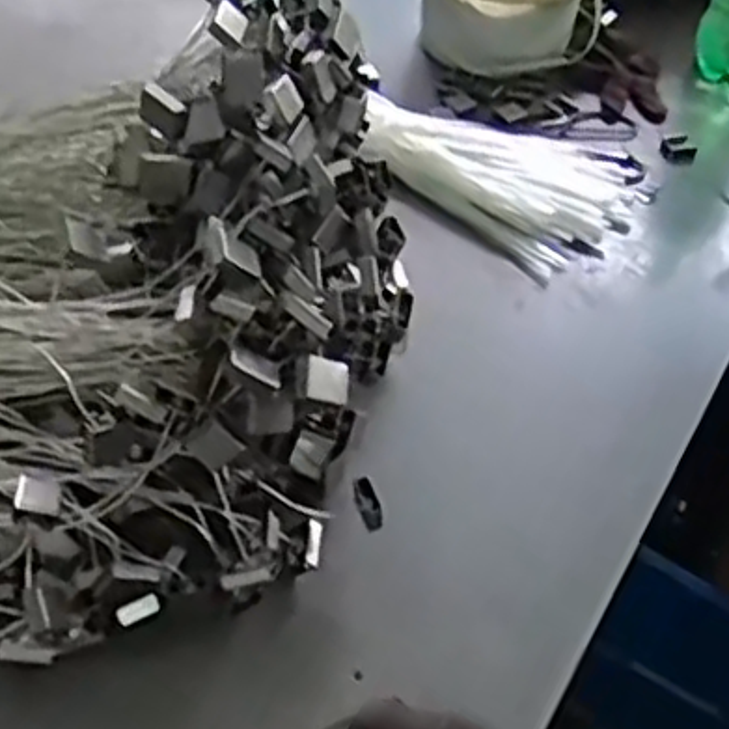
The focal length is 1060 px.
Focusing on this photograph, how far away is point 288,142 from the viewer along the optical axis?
75.8 cm

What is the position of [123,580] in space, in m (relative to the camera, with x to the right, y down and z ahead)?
(-0.149, 0.134, 0.680)

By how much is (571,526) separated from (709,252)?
326 millimetres

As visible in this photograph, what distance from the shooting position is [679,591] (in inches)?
44.47

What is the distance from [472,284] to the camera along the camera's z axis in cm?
101.8

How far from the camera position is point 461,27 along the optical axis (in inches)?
49.30

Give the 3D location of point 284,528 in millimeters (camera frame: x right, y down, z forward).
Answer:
(-54, 111, 731)

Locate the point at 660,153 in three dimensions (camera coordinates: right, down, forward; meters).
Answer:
(0.332, -0.236, 1.164)

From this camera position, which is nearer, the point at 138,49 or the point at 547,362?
the point at 547,362

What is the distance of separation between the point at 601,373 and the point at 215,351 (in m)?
0.515

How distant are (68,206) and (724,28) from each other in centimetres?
87.3

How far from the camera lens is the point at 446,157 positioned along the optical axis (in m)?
1.068

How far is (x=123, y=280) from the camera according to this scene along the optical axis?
2.480 ft

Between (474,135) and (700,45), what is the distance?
0.423 metres

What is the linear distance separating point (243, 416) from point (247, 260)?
0.324 feet

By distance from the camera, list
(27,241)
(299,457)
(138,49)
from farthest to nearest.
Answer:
(138,49), (27,241), (299,457)

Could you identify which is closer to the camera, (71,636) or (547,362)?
(71,636)

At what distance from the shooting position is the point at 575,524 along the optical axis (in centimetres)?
110.1

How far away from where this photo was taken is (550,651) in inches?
44.05

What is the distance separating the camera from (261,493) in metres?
0.691

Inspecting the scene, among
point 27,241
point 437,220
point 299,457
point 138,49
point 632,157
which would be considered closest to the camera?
point 299,457

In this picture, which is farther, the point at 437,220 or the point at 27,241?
the point at 437,220

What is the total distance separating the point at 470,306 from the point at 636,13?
58.4cm
